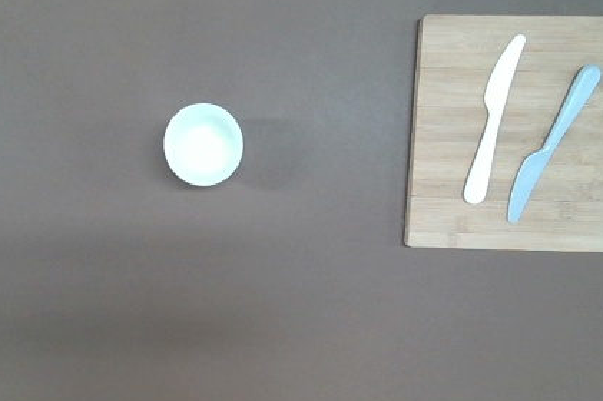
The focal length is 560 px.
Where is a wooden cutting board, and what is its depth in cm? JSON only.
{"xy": [590, 205], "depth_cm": 58.6}
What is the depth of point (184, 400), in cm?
66.1
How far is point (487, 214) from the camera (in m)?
0.592
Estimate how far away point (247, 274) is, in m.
0.630
